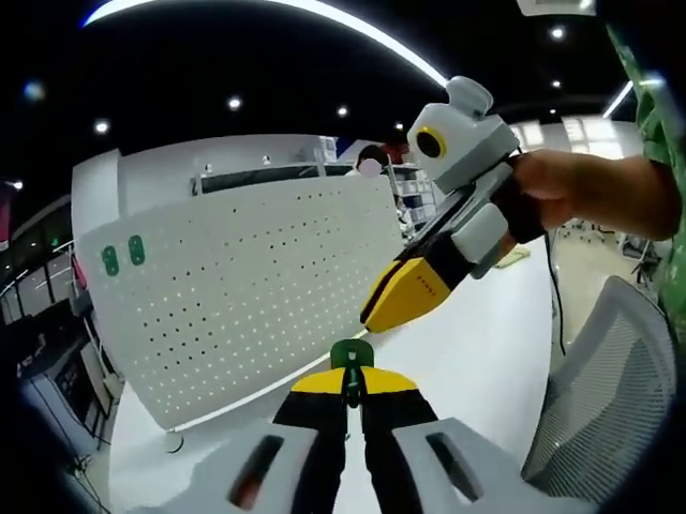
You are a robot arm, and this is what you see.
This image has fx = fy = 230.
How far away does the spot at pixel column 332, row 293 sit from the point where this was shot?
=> 46.9 cm
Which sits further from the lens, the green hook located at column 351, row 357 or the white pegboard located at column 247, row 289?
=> the white pegboard
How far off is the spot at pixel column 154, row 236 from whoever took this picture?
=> 24.7 cm
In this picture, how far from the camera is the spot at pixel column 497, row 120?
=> 11.2 cm
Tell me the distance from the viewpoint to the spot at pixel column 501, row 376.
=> 26.1 cm
